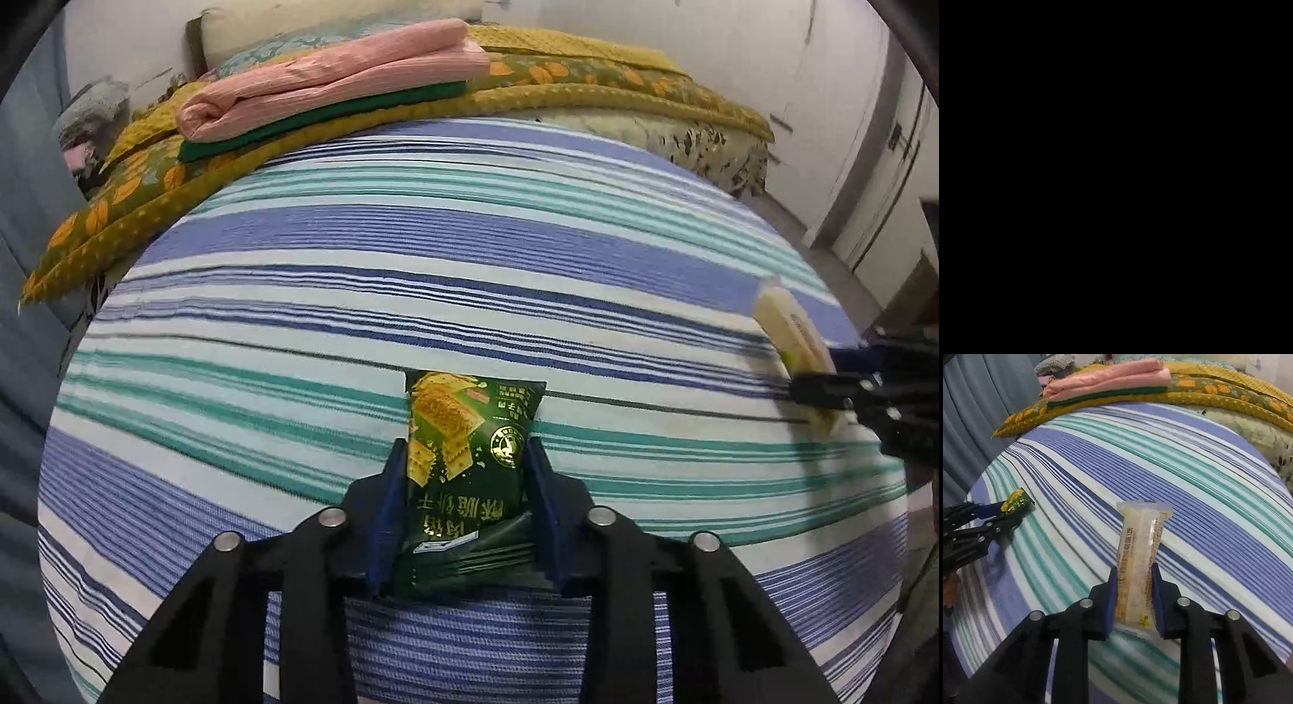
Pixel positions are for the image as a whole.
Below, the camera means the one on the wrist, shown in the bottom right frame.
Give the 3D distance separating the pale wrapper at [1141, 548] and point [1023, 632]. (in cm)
8.9 centimetres
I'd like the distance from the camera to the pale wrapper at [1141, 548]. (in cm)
11.2 centimetres
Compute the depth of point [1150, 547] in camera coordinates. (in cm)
11.2 centimetres
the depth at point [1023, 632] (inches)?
2.2 inches
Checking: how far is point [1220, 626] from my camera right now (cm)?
5.8 centimetres
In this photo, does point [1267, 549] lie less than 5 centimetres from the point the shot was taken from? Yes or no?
no
